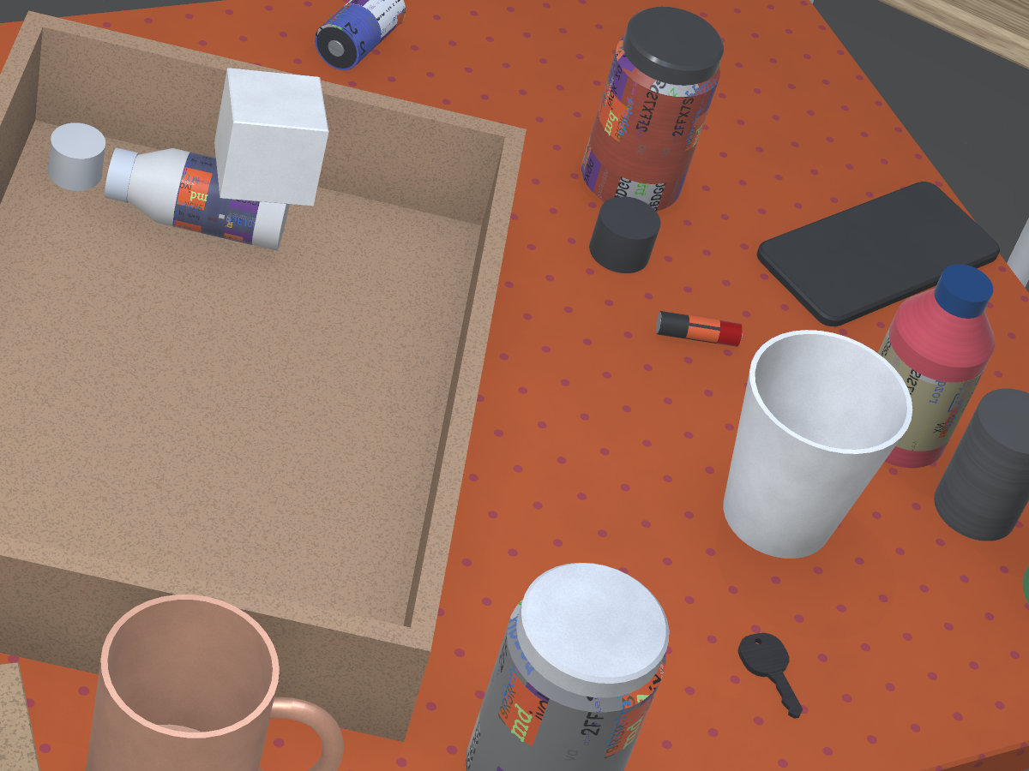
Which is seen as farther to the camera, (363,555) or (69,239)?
(69,239)

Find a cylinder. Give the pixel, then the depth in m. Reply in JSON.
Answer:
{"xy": [76, 157], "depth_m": 1.406}

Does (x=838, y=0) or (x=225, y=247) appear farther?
(x=838, y=0)

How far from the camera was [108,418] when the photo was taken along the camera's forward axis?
1307mm

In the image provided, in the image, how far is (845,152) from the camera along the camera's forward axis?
1.604 m

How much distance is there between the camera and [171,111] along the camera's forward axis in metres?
1.441

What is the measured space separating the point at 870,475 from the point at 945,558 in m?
0.102

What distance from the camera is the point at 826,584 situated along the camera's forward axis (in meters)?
1.334

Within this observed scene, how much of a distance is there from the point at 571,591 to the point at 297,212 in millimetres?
413

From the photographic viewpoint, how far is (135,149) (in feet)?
4.787

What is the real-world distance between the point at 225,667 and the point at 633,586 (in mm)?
195

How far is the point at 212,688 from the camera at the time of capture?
115.2cm

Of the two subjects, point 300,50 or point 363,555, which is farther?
point 300,50

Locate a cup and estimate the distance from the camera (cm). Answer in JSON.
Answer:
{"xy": [822, 406], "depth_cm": 134.8}

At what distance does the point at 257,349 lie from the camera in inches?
53.75

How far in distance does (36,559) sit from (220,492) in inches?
6.46

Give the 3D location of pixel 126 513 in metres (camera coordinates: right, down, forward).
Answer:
(-0.203, 0.067, 1.264)

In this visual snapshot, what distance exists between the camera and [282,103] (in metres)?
1.364

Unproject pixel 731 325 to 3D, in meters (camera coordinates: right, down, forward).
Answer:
(0.130, -0.036, 1.443)
